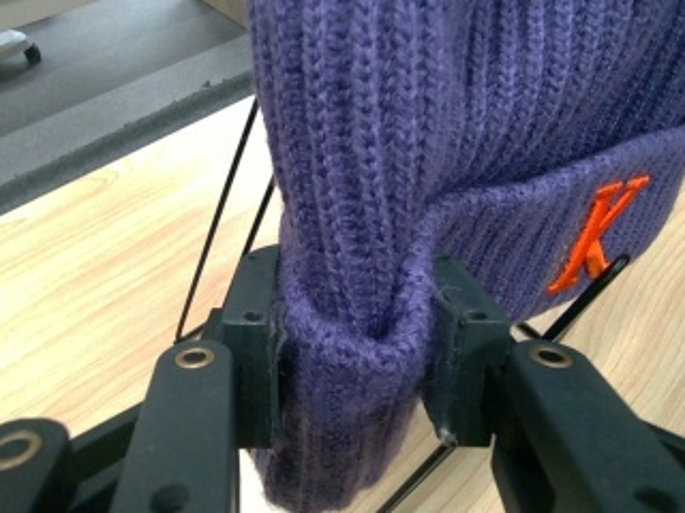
The range from the camera to the folded cuff at (358, 351) is 0.07 m.
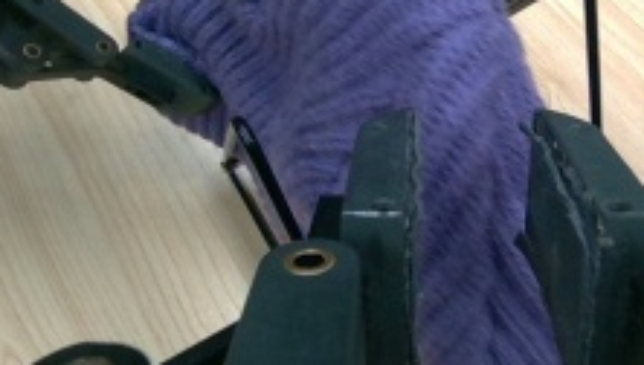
The range from the camera to the crown at (384, 21) is 0.15 m.
